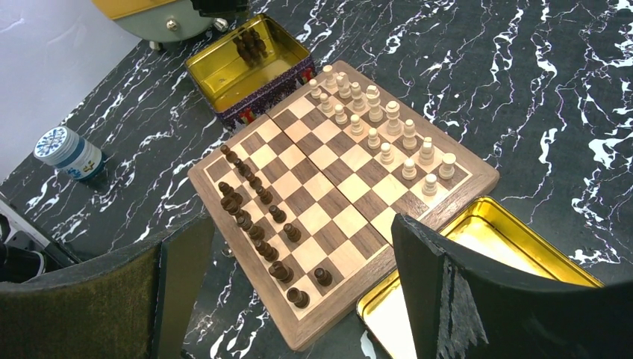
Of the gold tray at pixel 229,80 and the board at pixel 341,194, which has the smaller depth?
The board.
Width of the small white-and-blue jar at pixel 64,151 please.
63 millimeters.
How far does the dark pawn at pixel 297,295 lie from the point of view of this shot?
310 millimeters.
